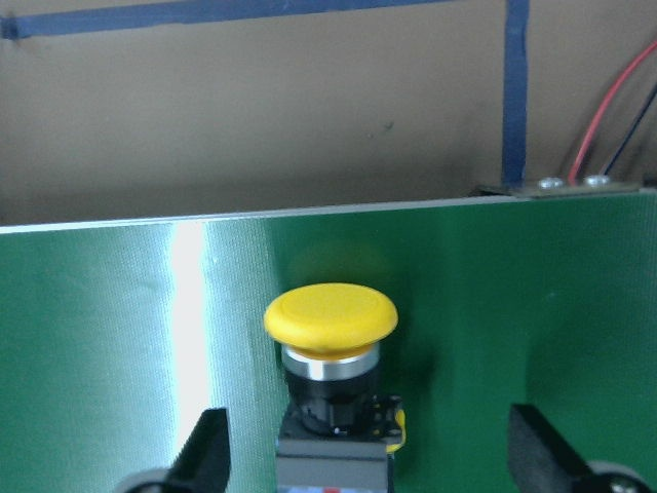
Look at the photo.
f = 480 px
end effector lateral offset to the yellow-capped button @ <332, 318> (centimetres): 1 to the left
